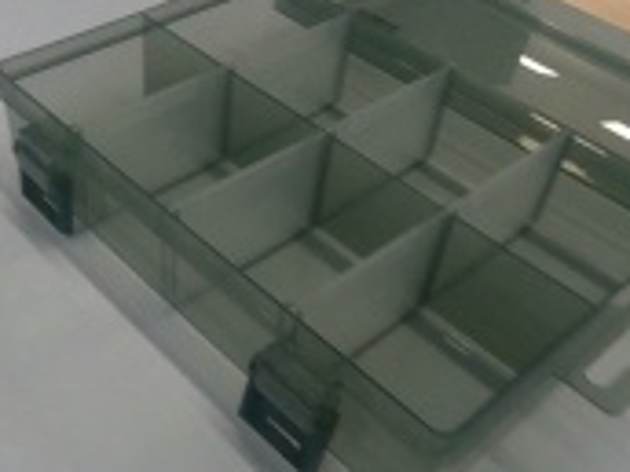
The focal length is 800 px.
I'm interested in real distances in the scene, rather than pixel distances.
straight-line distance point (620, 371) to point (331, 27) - 0.160 meters
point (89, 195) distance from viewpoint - 0.246 meters
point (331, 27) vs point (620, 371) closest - Point (620, 371)
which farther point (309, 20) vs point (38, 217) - Point (309, 20)
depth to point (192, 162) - 0.289 meters
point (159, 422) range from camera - 0.215 meters
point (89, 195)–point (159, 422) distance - 0.077 meters
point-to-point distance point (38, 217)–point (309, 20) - 0.138 meters
